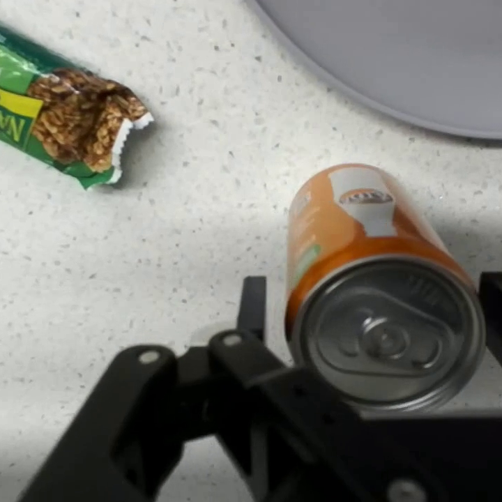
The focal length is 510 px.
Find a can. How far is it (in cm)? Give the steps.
Location: (385, 325)
Endpoints: (292, 354), (442, 242)
Size in pixels = √((442 − 292)² + (354 − 242)²) = 187 px
Physical size ≈ 5.5 cm
Depth = focal length × physical size / size in pixels = 510 × 5.5 / 187 = 15.0 cm
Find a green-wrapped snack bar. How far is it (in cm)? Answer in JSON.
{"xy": [60, 112], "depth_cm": 19.8}
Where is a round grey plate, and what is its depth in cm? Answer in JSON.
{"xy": [481, 68], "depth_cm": 20.4}
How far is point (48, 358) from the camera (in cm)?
26.9
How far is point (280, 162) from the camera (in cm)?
22.6
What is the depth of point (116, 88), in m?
0.20
